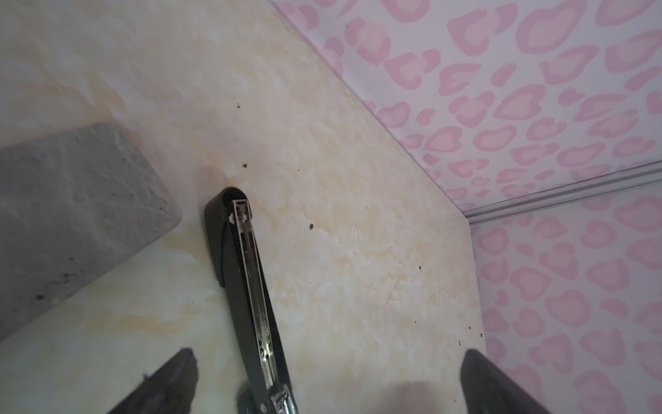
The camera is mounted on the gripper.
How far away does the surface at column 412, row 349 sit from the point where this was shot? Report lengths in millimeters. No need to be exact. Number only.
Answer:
375
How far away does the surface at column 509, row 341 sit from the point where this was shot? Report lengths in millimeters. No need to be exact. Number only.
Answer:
615
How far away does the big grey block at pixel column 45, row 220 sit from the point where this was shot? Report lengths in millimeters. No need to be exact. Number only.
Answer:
119
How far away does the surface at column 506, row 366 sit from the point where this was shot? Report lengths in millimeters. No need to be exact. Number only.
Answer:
603
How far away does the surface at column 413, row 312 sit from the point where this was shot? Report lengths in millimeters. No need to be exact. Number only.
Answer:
402
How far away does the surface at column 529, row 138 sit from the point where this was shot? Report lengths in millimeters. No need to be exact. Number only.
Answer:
526
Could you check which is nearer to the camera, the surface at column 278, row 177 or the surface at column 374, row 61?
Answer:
surface at column 278, row 177
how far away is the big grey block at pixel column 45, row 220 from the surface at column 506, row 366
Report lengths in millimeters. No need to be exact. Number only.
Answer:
779
